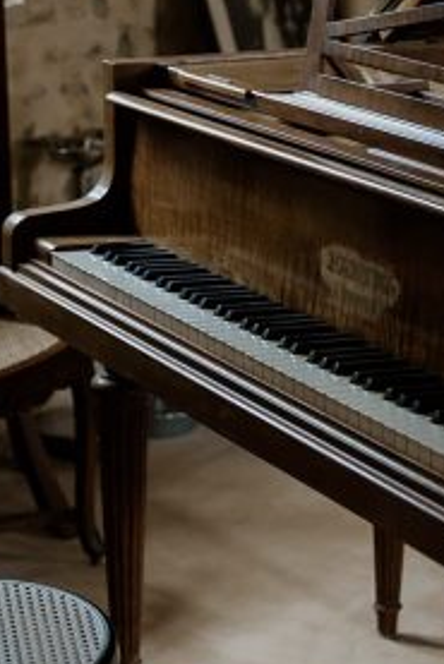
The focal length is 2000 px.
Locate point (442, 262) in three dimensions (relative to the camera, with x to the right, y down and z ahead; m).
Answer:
(0.29, -0.09, 2.62)

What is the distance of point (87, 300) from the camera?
10.4 ft

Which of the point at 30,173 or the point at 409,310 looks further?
the point at 30,173

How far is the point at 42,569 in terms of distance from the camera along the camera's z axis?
425cm

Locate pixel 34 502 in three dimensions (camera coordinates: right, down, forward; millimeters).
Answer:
(-428, 388, 4637)

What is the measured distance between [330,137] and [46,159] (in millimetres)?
2147

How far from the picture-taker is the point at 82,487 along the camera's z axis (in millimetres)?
4303

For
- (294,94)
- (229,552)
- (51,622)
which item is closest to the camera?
(51,622)

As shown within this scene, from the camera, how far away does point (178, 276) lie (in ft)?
10.3

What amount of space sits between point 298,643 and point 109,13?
1939 millimetres

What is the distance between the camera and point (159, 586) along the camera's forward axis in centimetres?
415

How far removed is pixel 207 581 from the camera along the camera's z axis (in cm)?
417

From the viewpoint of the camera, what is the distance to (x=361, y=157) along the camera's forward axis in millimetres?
2758

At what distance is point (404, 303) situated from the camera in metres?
2.70

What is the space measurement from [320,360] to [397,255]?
0.59 ft

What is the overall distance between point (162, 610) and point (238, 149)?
1.29m

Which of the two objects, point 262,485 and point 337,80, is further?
point 262,485

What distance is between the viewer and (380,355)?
107 inches

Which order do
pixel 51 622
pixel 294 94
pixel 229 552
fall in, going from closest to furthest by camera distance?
1. pixel 51 622
2. pixel 294 94
3. pixel 229 552

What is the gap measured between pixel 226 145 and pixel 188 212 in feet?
0.63

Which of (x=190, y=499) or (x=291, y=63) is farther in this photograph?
(x=190, y=499)

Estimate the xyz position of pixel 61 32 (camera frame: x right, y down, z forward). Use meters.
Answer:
(-0.40, -0.75, 4.97)

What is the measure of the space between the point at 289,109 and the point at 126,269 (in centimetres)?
41
